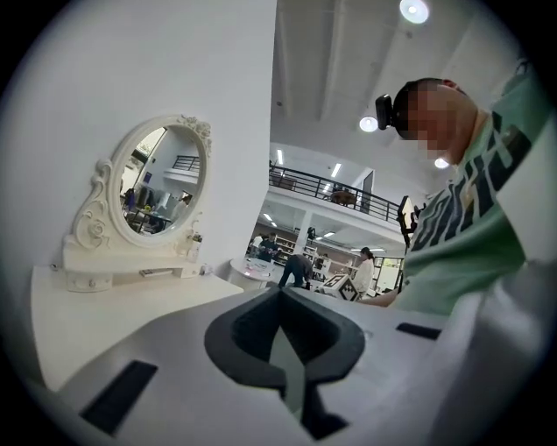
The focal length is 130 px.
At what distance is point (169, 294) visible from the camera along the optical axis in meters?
0.44

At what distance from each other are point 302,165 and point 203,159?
5.45 meters

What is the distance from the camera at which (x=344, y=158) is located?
4.69 metres

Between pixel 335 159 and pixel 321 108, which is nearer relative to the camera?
pixel 321 108

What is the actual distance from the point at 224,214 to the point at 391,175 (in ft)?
21.16

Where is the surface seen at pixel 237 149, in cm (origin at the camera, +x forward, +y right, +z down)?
(102.0, -34.7, -63.0)

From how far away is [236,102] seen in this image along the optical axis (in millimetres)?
757

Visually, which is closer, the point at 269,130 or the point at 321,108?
the point at 269,130

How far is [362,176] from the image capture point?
5.02 metres

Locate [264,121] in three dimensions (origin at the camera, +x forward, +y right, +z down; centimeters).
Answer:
(132.3, -15.7, -119.2)

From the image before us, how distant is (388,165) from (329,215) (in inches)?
144.35

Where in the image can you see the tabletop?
(113,301)

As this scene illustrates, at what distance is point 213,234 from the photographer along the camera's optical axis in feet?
3.42

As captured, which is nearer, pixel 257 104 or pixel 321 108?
pixel 257 104

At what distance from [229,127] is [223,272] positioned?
1.48 m

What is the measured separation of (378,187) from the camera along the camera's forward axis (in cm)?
451.5

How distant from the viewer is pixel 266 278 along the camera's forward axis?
138.8 centimetres

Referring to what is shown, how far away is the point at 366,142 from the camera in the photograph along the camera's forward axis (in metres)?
4.10
